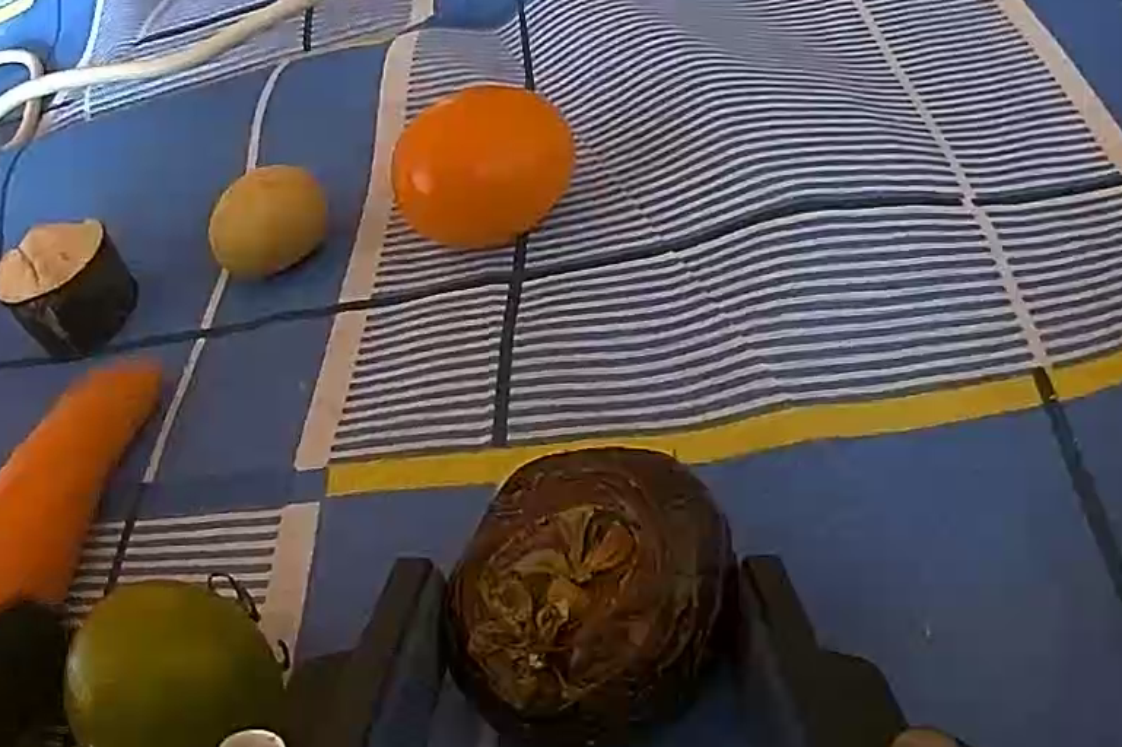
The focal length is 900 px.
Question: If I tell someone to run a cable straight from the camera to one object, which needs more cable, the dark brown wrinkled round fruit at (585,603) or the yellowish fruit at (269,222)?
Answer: the yellowish fruit

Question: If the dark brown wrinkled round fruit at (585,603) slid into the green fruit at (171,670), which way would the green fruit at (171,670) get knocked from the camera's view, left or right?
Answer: left

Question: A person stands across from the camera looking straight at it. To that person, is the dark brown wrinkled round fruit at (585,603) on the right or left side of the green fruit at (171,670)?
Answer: left

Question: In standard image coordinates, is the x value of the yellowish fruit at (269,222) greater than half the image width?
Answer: no

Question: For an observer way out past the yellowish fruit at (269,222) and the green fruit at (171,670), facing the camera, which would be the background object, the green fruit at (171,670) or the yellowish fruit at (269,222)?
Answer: the green fruit

